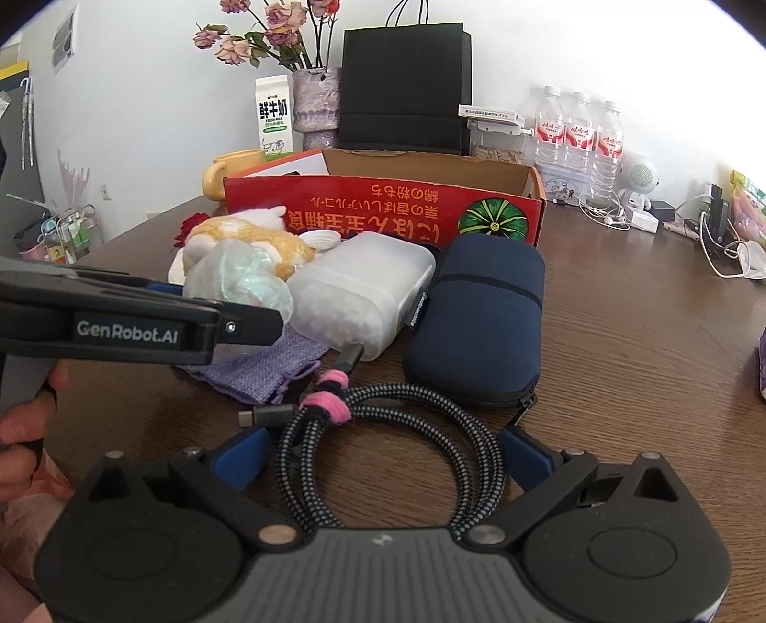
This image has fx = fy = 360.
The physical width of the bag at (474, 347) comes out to 0.071m.
